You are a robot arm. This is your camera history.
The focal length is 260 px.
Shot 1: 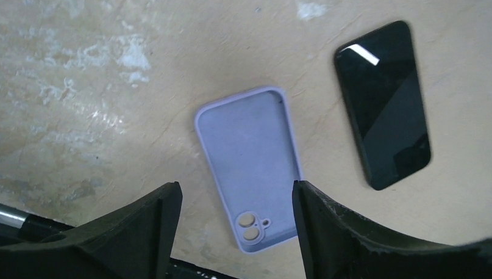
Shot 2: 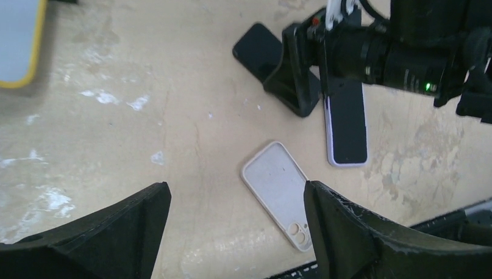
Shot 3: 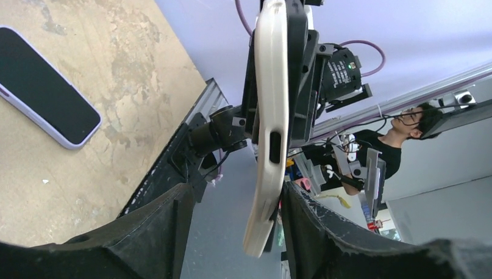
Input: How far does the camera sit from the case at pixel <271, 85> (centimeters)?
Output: 10.6 centimeters
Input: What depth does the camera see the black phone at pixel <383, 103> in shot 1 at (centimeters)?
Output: 23.0 centimeters
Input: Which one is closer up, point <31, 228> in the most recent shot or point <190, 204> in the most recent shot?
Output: Point <190, 204> in the most recent shot
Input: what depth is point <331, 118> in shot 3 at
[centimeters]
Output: 84.2 centimeters
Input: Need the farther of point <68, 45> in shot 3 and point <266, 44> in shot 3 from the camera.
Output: Point <68, 45> in shot 3
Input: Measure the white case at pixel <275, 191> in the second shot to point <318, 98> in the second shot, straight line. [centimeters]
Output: 15.2 centimeters
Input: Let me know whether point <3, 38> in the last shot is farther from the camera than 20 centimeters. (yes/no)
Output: Yes
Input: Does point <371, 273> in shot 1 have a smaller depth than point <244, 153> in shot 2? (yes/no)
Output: Yes
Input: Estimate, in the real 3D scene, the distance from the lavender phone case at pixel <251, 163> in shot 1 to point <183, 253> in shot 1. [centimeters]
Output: 11.0 centimeters
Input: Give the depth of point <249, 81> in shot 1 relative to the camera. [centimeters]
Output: 20.8 centimeters
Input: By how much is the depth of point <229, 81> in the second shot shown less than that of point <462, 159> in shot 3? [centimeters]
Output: 227.2 centimeters
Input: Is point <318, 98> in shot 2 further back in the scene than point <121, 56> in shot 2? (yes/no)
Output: Yes
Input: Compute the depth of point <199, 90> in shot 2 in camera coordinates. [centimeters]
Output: 34.2 centimeters
